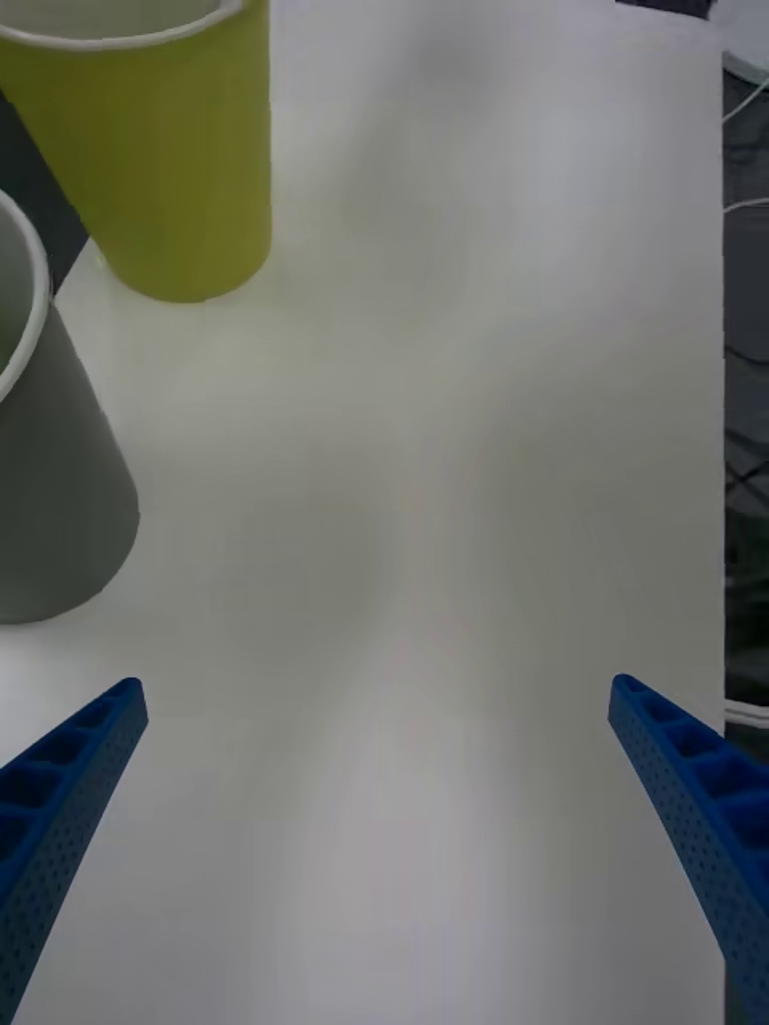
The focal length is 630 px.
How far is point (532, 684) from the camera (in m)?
0.44
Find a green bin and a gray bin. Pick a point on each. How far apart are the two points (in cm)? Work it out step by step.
Green bin: pixel (169, 160), depth ≈ 43.0 cm
Gray bin: pixel (48, 463), depth ≈ 31.8 cm
Gap across the image ≈ 21.9 cm
Depth gap = 43.0 − 31.8 = 11.2 cm
Straight-line distance = √(gap across the image² + depth gap²) = √(21.9² + 11.2²) = 24.6 cm
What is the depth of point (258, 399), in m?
0.53
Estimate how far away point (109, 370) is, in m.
0.53
